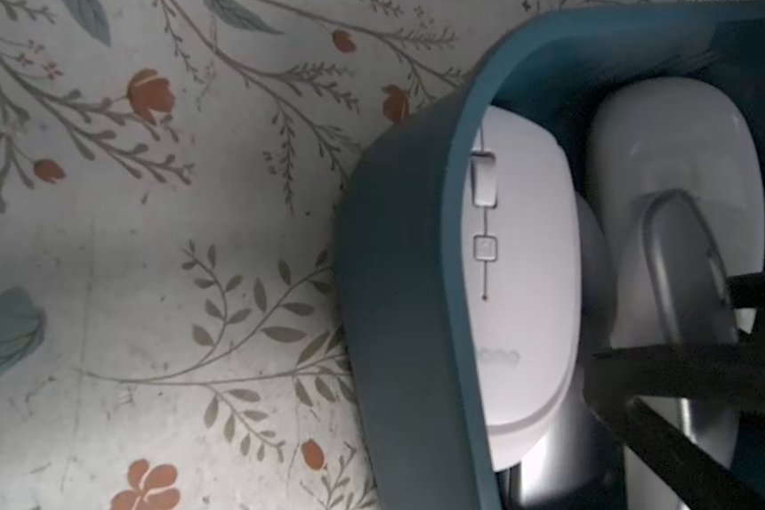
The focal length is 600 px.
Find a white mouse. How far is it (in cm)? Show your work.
Location: (522, 209)
Opposite edges: (505, 111), (541, 439)
Apparent span = √((541 - 505)² + (439 - 111)²) = 330 px
True span ≈ 8.5 cm
Depth = focal length × true span / apparent span = 600 × 8.5 / 330 = 15.5 cm
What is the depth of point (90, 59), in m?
0.14
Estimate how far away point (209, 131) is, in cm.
15.8
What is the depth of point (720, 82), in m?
0.26
